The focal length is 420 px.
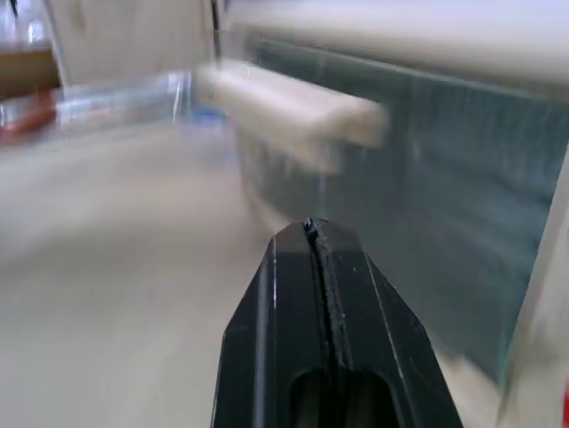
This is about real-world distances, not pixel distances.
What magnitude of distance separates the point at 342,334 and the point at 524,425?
19.6 cm

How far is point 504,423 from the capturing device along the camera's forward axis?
21.7 centimetres

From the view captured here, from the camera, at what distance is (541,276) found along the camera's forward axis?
0.178 metres

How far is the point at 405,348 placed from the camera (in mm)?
61

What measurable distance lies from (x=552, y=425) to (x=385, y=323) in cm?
18.1

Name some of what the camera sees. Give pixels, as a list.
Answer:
- handle (295, 105)

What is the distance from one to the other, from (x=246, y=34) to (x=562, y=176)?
23.3 cm

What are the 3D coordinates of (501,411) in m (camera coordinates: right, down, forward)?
(0.112, 0.102, 0.217)

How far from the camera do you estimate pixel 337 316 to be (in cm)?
6.4

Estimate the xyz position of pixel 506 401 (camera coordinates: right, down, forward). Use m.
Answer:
(0.113, 0.095, 0.213)

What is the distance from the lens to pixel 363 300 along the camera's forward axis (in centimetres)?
6.6

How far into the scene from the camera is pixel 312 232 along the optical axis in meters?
0.089

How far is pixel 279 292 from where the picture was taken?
0.069m

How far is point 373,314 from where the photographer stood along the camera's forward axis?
65 mm
